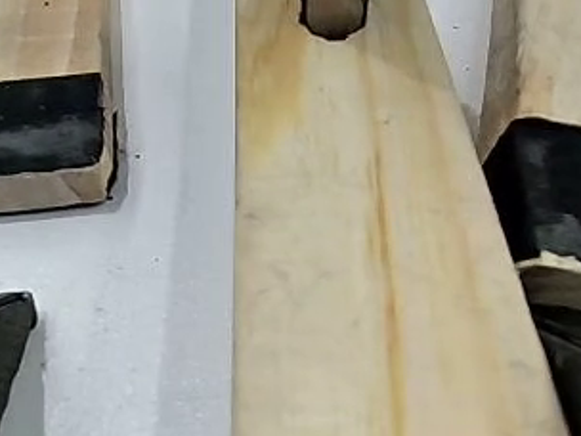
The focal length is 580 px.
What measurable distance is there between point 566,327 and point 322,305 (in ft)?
0.11

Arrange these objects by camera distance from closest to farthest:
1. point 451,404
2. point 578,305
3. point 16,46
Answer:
point 451,404
point 578,305
point 16,46

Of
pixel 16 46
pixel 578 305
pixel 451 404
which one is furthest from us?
pixel 16 46

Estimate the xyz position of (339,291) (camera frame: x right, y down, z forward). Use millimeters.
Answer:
(6, 9, 73)

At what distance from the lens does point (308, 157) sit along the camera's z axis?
85 millimetres

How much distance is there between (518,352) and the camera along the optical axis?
0.07m

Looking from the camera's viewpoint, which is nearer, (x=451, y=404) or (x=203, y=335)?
(x=451, y=404)

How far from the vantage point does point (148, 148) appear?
4.99 inches

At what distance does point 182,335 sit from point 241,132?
38 mm

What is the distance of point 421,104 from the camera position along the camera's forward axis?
91 millimetres

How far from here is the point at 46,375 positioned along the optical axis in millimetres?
95

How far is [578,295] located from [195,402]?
2.47 inches

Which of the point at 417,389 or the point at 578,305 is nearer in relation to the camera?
the point at 417,389

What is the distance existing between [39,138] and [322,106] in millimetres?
54

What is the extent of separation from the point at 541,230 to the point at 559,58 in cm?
3.1

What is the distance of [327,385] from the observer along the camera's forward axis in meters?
0.07

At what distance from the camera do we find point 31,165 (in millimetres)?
106

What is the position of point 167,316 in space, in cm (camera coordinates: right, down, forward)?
(-2.3, 1.8, 10.3)

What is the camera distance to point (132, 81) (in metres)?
0.14

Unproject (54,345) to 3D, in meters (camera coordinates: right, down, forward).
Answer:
(-0.042, 0.022, 0.099)

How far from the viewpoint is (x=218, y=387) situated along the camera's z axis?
0.314 ft
